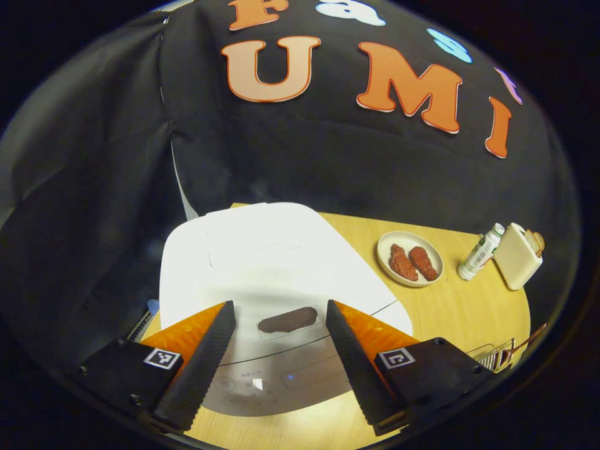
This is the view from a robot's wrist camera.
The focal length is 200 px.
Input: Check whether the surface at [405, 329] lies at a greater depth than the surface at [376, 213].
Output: nope
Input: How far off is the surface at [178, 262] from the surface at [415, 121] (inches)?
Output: 26.2 in
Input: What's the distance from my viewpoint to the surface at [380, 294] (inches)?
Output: 7.1 in
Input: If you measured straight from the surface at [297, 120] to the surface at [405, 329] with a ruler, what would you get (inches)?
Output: 24.2 in
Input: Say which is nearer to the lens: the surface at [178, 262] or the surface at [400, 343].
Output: the surface at [400, 343]
